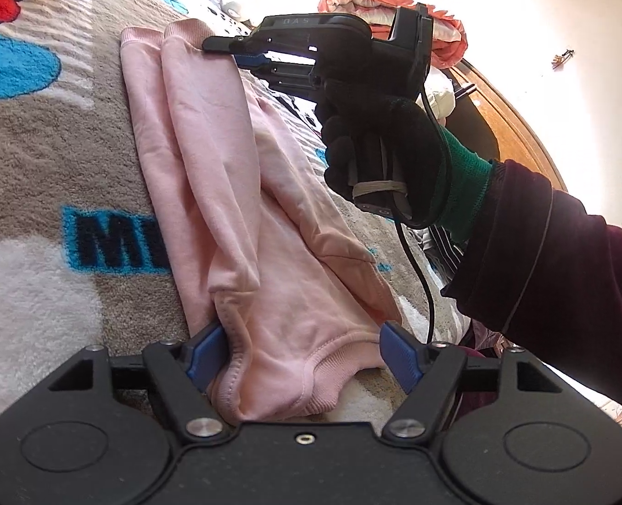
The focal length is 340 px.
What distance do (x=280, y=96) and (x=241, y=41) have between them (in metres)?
0.354

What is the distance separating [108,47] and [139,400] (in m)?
0.275

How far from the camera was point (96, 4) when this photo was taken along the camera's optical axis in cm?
24.3

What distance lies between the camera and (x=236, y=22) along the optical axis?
2.861 feet

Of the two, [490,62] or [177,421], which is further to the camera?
[490,62]

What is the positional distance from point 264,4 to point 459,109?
2.793 feet

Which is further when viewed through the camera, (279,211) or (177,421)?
(279,211)

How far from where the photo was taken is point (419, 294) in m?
0.440

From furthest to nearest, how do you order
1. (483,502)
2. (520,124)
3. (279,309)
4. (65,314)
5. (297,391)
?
(520,124), (279,309), (297,391), (65,314), (483,502)

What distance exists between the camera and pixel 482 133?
3.663 ft

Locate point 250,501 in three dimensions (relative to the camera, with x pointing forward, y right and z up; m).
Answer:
(0.043, -0.009, -0.039)

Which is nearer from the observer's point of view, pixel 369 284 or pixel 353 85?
pixel 353 85

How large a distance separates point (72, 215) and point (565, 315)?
304 mm

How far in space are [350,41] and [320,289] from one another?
17.2 cm

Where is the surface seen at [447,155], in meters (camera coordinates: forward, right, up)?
(0.220, 0.096, 0.068)

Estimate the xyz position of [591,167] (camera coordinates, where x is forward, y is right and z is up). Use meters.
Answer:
(0.967, 1.094, 0.325)

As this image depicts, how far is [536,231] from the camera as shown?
0.205 metres

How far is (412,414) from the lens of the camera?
6.4 cm

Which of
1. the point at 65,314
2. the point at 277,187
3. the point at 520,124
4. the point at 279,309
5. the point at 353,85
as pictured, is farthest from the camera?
the point at 520,124

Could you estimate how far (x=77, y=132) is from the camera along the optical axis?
0.143 metres

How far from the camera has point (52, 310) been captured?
9.1 cm

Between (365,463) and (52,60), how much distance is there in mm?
258

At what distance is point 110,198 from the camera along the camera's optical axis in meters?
0.140
